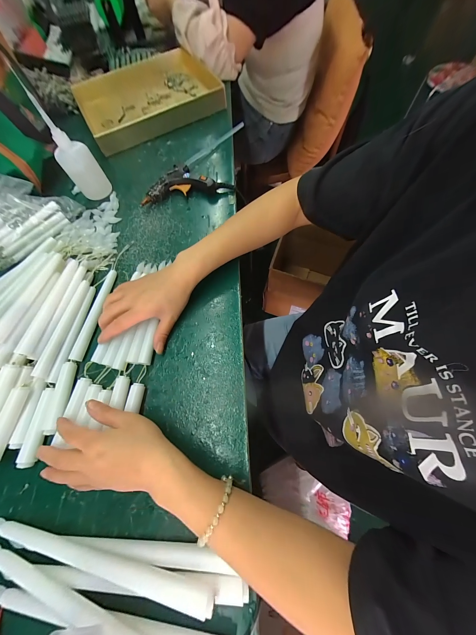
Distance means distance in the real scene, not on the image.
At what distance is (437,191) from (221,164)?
1.333 ft

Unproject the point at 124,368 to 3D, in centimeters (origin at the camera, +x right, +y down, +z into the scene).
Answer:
(-15.4, 7.0, 29.4)

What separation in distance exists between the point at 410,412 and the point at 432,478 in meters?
0.047

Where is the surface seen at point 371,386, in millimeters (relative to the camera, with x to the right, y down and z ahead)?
(151, 78, 245)

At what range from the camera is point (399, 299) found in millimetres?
208

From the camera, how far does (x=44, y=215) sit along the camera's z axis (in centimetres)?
37.6

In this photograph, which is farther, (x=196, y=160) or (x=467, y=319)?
(x=196, y=160)

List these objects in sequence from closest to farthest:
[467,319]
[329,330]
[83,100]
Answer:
1. [467,319]
2. [329,330]
3. [83,100]

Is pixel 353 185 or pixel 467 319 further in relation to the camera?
pixel 353 185

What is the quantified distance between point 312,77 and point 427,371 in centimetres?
113.2

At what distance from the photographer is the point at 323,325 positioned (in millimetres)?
387

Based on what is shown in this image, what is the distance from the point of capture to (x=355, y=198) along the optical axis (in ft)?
0.828

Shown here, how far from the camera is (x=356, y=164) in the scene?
0.795 feet

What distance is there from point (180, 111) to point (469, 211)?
57.1 centimetres

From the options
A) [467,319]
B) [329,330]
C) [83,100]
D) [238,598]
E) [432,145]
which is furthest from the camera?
[83,100]

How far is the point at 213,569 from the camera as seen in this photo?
213 mm

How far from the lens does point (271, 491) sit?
80.3 cm

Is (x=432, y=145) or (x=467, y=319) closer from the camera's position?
(x=467, y=319)

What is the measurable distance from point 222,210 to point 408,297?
1.084 feet

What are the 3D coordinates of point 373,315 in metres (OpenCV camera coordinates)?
(0.149, -0.002, 0.238)

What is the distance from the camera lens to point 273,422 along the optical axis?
519mm

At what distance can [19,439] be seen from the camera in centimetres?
26.2

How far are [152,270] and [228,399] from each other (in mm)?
236
